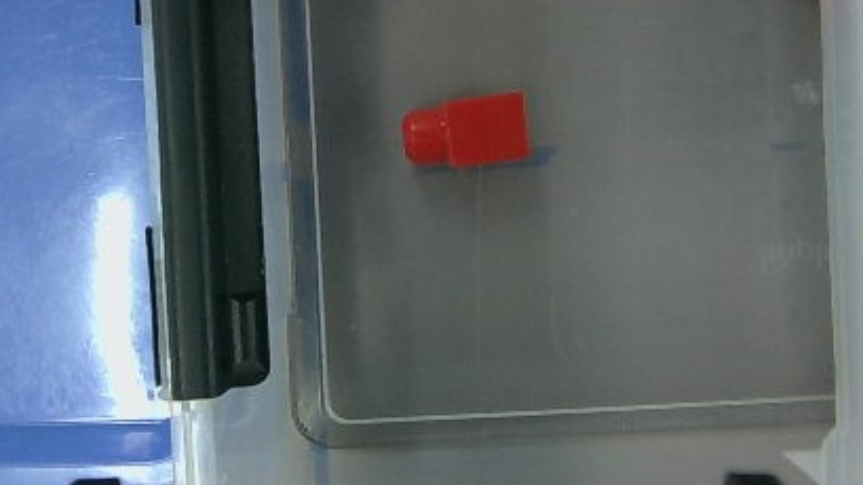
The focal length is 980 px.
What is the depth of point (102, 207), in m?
0.494
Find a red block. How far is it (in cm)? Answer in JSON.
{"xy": [482, 129], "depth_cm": 45.5}
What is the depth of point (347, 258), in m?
0.491
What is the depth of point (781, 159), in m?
0.488
